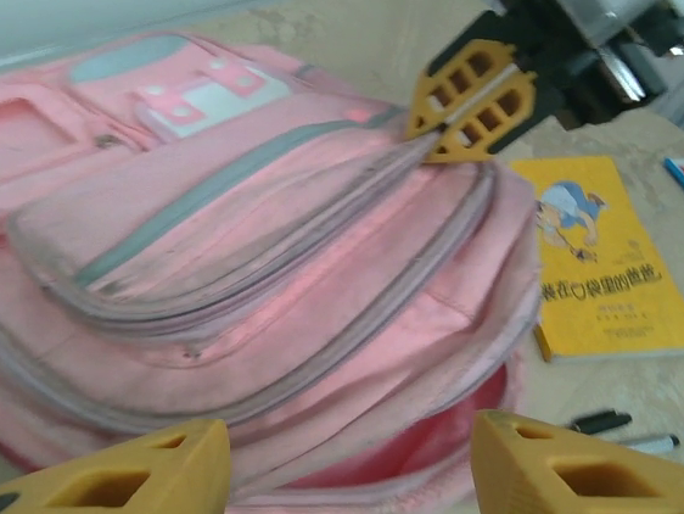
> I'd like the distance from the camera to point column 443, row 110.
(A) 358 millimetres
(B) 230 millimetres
(B) 230 millimetres
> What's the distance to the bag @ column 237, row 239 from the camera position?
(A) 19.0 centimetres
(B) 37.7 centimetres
(A) 19.0 centimetres
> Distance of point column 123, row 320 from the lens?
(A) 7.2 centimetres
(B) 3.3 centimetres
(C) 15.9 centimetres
(C) 15.9 centimetres
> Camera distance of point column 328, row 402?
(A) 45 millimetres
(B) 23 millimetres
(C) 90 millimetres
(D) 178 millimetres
(D) 178 millimetres
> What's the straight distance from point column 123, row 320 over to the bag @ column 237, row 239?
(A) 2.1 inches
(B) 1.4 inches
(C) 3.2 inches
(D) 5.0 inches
(A) 2.1 inches
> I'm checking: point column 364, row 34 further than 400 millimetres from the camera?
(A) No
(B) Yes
(B) Yes
